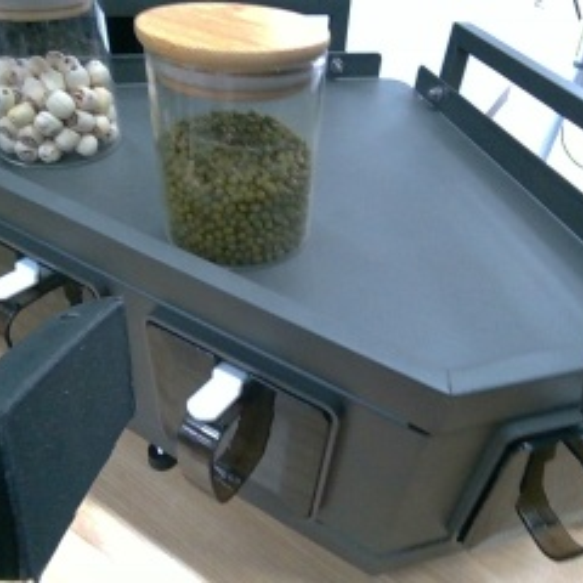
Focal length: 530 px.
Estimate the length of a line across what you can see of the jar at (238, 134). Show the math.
True size: about 5.9 cm
Opposite edges: (155, 126), (314, 143)
Apparent size = sqrt((314 - 155)^2 + (143 - 126)^2) = 160 px
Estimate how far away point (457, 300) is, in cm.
21.5
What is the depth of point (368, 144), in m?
0.317
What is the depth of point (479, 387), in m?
0.154
